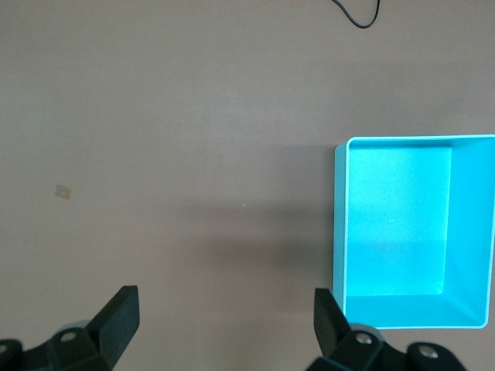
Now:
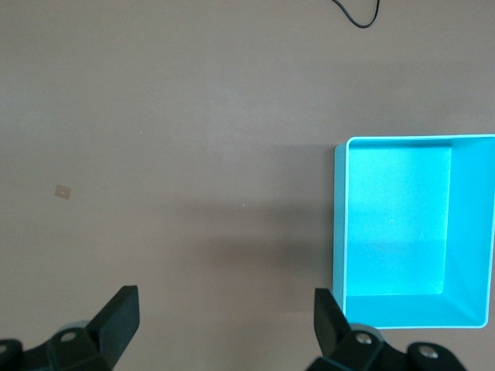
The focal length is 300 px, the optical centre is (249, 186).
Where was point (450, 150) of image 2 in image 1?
[450, 150]
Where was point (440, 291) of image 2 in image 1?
[440, 291]
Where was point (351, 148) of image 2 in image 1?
[351, 148]
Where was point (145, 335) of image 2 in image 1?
[145, 335]
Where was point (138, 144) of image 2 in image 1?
[138, 144]
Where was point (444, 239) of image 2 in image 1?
[444, 240]
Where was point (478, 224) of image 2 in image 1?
[478, 224]
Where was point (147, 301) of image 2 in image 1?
[147, 301]
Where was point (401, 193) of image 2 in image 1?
[402, 193]
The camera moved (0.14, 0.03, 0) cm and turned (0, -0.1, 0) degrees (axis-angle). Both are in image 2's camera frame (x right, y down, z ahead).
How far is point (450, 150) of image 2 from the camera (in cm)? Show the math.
Same point in image 1: (450, 150)
Lens distortion: small
Without the rotation = (450, 150) rotated by (0, 0.1, 0) degrees = (451, 150)
Shift in x = 451 - 450 = 1 px, too small to triangulate
Estimated depth ~ 56.0 cm
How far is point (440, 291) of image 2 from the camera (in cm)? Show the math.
Same point in image 1: (440, 291)
Lens distortion: small
Without the rotation = (440, 291) rotated by (0, 0.1, 0) degrees = (441, 291)
Shift in x = 441 - 440 = 1 px, too small to triangulate
Estimated depth ~ 58.5 cm
